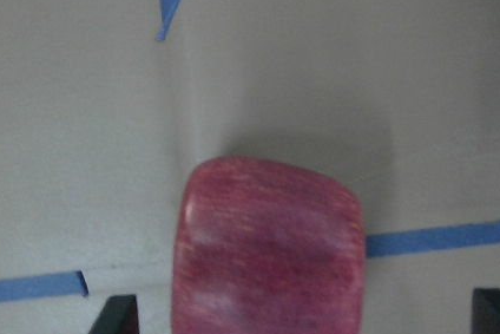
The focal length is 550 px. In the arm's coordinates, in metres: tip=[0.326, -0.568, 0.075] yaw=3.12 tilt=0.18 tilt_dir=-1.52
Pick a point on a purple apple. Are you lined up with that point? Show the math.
Purple apple: pixel (267, 289)
Where the gripper would land: (297, 282)
Gap right in the image: about -0.011 m
Gap up in the image: about -0.002 m
Image right, in the arm's axes = (cos(yaw), sin(yaw)) = (cos(3.12), sin(3.12)) = (-1.000, 0.022)
Image up, in the arm's axes = (-sin(yaw), cos(yaw)) = (-0.022, -1.000)
Move = gap right * image right + gap up * image up = -0.011 * (-1.000, 0.022) + (-0.002) * (-0.022, -1.000) = (0.011, 0.002) m
New position = tip + move = (0.326, -0.568) + (0.011, 0.002) = (0.337, -0.566) m
Distance to move = sqrt(0.011^2 + 0.002^2) = 0.011 m
Lined up (within 0.02 m)? 0.011 < 0.02, so yes
